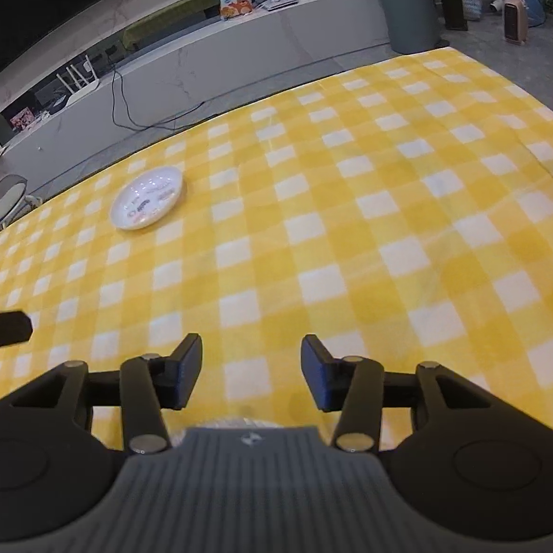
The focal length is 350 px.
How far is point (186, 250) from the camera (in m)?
0.32
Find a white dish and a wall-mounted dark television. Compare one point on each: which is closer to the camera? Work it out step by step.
White dish: at (149, 196), depth ≈ 40.1 cm
Wall-mounted dark television: at (13, 5), depth ≈ 106.7 cm
Depths: 40.1 < 106.7
Closer: white dish
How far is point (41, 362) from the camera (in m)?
0.30
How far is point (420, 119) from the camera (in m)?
0.33
